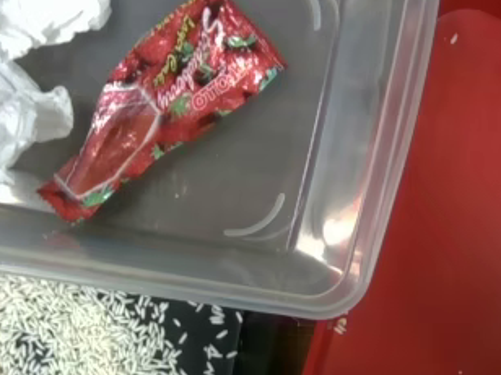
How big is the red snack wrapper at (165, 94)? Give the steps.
Real span ≈ 13.3 cm
Edge pixels: (46, 199), (251, 21)
Apparent span = √((251 - 46)² + (199 - 21)²) = 271 px
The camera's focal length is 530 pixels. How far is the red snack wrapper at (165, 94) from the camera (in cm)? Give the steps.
Depth = focal length · real span / apparent span = 530 · 13.3 / 271 = 26.0 cm
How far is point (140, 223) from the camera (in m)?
0.28
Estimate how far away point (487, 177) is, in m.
0.32
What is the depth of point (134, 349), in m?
0.28
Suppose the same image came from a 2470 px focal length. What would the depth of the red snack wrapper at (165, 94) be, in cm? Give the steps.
Depth = focal length · real span / apparent span = 2470 · 13.3 / 271 = 121.2 cm
